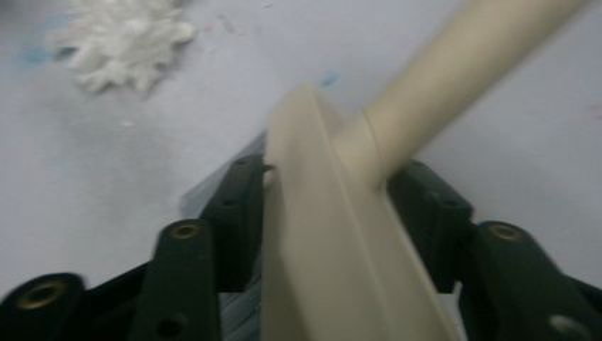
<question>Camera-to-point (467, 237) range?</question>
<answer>roughly 7.4 cm</answer>
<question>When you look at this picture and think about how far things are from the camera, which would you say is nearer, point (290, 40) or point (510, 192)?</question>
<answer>point (510, 192)</answer>
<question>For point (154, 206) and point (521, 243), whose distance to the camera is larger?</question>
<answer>point (154, 206)</answer>
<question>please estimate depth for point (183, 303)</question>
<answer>roughly 5.3 cm</answer>
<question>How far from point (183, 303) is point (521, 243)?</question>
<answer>roughly 7.0 cm</answer>
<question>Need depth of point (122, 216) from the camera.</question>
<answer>roughly 17.0 cm</answer>
